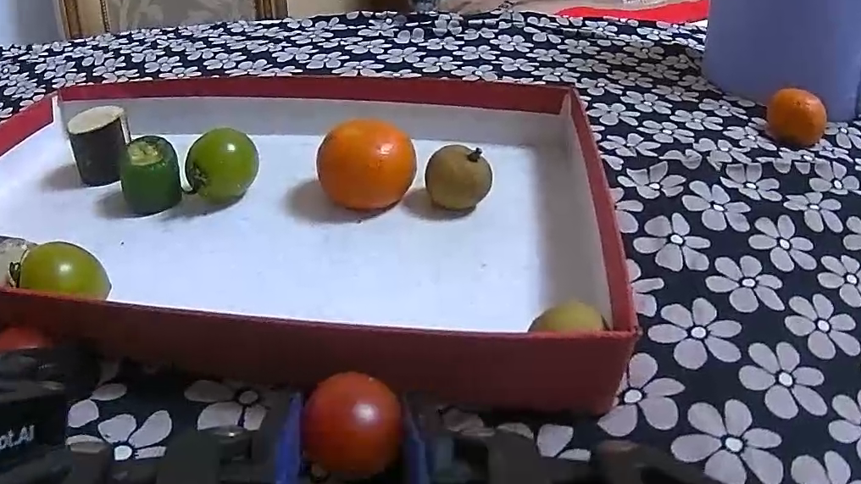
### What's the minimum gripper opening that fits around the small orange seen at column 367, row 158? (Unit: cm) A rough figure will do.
about 4 centimetres

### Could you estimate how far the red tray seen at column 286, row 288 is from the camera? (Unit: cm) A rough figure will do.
about 24 centimetres

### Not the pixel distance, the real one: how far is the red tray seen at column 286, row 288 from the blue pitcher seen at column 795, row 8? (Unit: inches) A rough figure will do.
about 16 inches

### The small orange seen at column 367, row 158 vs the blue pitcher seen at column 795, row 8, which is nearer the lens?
the small orange

